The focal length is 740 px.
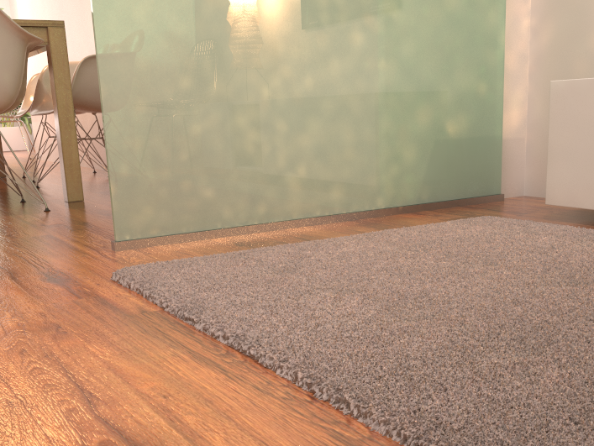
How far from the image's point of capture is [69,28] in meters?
5.94

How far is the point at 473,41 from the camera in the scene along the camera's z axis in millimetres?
2809

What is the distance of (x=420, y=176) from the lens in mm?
2753

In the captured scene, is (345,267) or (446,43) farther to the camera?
(446,43)

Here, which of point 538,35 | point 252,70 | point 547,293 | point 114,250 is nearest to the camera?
point 547,293

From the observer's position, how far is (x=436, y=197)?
110 inches

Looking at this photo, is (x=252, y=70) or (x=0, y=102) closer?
(x=252, y=70)

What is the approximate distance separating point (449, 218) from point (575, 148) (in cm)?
46

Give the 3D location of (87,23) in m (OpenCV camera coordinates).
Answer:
(-1.50, -1.42, 5.51)

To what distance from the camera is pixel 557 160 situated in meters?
2.38

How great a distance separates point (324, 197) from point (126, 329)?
4.22 feet

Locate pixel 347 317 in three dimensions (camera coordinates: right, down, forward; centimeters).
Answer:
(9, 17, 132)

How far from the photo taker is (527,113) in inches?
120

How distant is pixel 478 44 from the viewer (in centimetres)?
282

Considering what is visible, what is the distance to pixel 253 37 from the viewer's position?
2351 mm

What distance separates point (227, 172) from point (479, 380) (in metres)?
1.50

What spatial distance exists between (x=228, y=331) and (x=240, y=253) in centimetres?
70

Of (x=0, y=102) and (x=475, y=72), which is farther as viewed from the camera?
(x=0, y=102)

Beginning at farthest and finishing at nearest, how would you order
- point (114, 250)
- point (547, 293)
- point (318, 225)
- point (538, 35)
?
point (538, 35) → point (318, 225) → point (114, 250) → point (547, 293)

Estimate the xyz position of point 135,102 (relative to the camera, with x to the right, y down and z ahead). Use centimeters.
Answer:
(-46, -34, 218)

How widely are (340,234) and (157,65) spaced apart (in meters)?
0.74

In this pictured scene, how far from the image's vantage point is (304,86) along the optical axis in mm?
2461

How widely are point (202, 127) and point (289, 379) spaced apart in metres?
1.36
